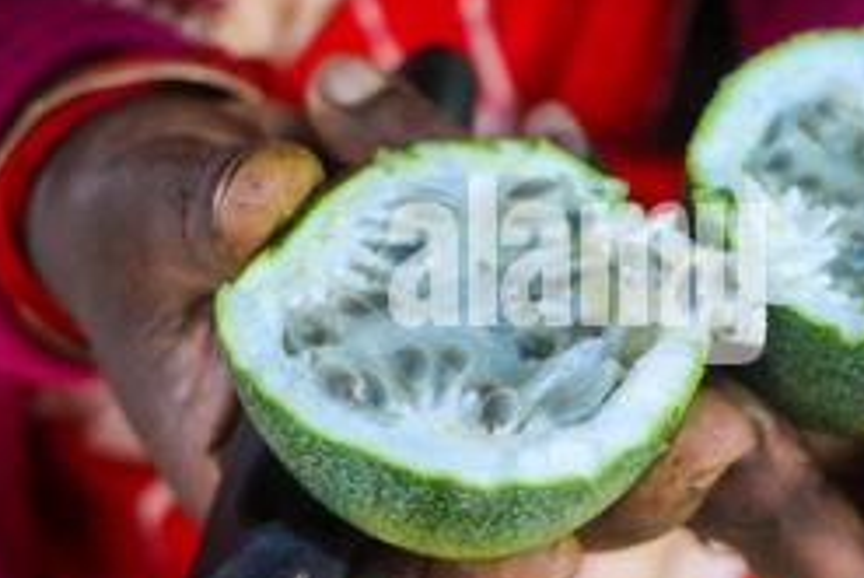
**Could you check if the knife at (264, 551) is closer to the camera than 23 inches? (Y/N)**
Y

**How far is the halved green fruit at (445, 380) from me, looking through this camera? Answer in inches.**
Close to 16.7 inches.

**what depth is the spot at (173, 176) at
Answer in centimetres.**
It's roughly 43.7 centimetres from the lens.

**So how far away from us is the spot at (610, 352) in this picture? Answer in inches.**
Around 16.8 inches.

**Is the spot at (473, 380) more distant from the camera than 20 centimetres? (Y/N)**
Y

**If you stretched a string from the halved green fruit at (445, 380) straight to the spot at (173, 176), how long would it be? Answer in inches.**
Around 2.4 inches, point to point.

